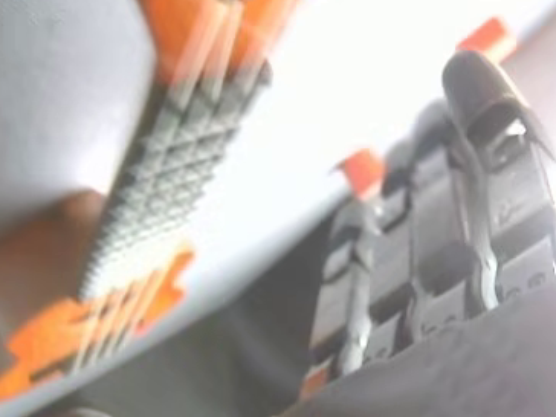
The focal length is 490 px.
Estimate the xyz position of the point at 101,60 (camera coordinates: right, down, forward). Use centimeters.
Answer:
(-4.2, -3.6, 13.2)

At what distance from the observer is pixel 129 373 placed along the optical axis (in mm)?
638

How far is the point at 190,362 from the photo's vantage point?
67.9 centimetres

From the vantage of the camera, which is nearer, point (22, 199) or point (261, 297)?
point (22, 199)

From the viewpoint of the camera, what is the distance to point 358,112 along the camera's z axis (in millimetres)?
283

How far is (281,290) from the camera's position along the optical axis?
0.69 m

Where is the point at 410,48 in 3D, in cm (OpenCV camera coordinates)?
(6.3, -7.7, 24.0)

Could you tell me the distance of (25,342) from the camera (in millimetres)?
194

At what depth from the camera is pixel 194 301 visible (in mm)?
557

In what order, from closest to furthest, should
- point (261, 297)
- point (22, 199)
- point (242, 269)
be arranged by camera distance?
point (22, 199)
point (242, 269)
point (261, 297)

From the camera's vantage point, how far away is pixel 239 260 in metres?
0.49

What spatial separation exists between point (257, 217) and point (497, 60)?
0.629 feet

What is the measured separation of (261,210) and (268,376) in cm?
43.5

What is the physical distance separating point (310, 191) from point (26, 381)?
9.14 inches

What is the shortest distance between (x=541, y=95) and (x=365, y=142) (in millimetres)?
137

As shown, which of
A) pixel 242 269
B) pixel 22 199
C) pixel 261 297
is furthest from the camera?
pixel 261 297

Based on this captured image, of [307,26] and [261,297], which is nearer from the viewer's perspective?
[307,26]

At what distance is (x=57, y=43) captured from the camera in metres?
0.12

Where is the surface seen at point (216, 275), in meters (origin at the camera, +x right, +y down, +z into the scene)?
(-0.059, 0.066, 0.489)

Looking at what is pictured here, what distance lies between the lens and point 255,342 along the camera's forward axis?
0.72 meters

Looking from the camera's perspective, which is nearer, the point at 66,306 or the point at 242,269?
the point at 66,306

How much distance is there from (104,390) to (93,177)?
512 mm

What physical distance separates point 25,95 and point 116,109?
0.03 m
